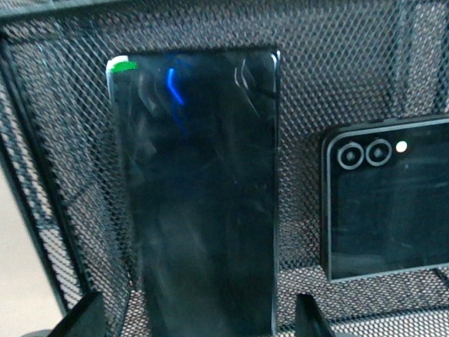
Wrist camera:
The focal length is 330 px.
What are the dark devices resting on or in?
a black mesh basket

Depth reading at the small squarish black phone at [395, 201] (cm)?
About 16.1 cm

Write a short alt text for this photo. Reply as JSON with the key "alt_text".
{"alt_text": "Two black phones lying in a black mesh basket, seen from a gripper camera"}

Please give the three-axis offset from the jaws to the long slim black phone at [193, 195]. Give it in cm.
0.5 cm to the left, 5.3 cm up and 0.9 cm forward

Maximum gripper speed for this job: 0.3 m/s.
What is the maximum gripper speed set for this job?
0.3 m/s

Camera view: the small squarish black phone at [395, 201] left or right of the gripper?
Right

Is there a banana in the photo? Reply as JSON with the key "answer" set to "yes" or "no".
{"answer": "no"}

